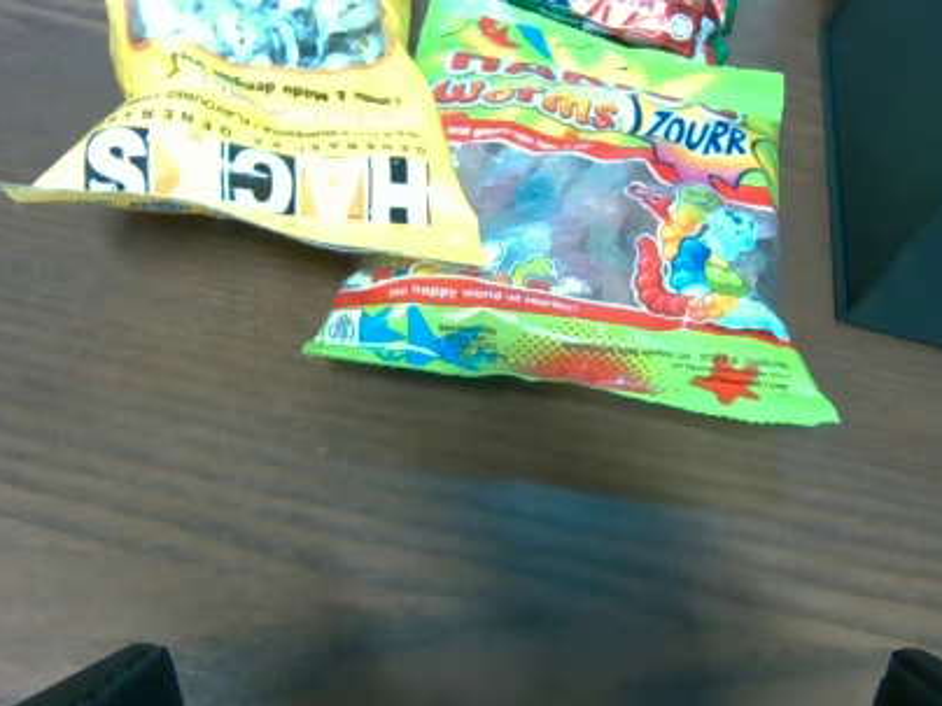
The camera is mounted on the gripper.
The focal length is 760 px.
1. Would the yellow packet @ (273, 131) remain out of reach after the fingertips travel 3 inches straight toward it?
Yes
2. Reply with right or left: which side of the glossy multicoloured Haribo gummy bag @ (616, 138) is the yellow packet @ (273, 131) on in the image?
left
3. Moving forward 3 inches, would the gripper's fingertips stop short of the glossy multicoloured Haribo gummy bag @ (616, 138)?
Yes
